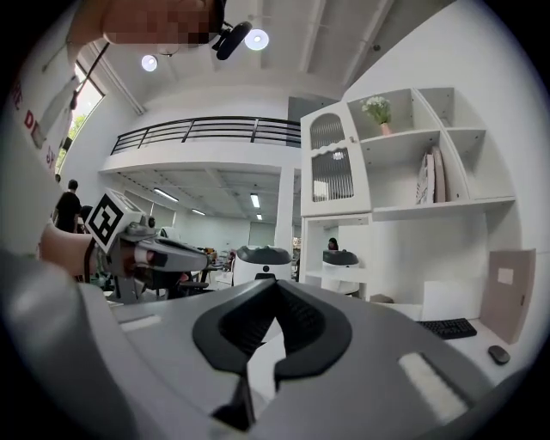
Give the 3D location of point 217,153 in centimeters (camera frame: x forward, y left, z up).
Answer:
(202.5, 101.7, 112.9)

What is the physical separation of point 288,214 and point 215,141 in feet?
6.14

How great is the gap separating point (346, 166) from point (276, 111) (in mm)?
3123

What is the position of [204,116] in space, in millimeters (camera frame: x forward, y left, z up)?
(2364, 1668, 2384)

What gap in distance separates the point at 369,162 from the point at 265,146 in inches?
75.12

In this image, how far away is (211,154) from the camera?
2.02 meters

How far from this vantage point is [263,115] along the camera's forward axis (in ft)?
8.26

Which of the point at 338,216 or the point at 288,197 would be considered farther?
the point at 288,197

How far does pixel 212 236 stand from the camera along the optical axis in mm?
4881

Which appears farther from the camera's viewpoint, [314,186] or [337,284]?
[337,284]

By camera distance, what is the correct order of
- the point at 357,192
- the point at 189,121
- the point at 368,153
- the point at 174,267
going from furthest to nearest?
the point at 189,121
the point at 368,153
the point at 357,192
the point at 174,267

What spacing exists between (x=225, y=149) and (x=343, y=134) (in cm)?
210.0

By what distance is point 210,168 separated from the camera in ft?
7.50

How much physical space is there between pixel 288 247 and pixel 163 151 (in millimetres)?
3029

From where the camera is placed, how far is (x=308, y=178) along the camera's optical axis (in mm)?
608

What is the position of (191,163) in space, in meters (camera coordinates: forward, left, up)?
(2.074, 1.584, 1.013)

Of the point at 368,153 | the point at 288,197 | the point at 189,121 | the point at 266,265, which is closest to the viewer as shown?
the point at 368,153

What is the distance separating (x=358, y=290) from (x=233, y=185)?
3524 mm

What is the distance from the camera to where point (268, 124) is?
7.974ft

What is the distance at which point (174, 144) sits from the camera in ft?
6.56

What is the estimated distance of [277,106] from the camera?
102.85 inches

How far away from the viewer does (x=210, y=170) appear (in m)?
2.44

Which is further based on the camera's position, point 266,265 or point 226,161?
point 226,161
